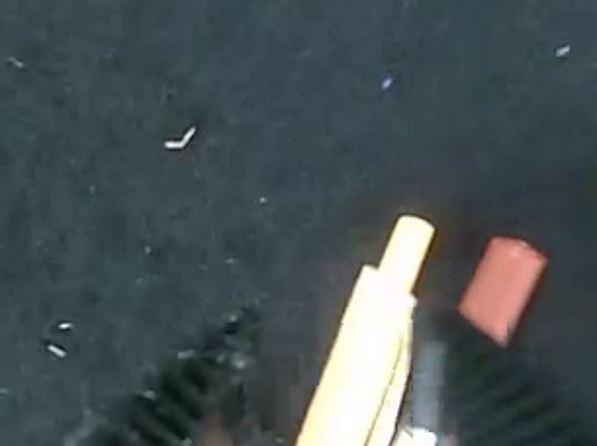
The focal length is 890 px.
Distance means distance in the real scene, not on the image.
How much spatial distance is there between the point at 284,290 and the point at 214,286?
0.041 ft

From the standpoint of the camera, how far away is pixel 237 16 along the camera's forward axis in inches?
5.69

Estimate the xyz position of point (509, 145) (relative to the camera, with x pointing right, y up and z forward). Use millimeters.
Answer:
(36, 13, 150)

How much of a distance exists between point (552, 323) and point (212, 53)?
0.077 meters

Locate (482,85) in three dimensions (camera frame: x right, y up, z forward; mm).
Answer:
(31, 23, 148)

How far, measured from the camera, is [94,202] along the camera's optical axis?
0.499ft

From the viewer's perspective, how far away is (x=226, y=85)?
0.147m

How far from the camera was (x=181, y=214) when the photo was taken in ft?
0.502

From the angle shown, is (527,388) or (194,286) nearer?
(527,388)

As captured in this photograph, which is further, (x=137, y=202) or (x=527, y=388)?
(x=137, y=202)

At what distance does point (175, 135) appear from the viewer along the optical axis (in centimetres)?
15.0

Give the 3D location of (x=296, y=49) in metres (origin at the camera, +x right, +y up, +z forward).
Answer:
(0.000, 0.029, 0.146)

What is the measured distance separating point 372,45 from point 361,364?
0.053 m

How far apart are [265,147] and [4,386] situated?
63 mm

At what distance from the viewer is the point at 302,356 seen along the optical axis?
0.524 ft

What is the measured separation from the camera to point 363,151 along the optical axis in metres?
0.150

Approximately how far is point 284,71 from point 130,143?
0.029 metres

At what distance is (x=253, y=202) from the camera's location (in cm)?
15.2

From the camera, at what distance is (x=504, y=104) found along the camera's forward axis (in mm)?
148

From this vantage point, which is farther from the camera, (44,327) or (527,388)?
(44,327)

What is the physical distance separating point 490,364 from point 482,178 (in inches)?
1.77
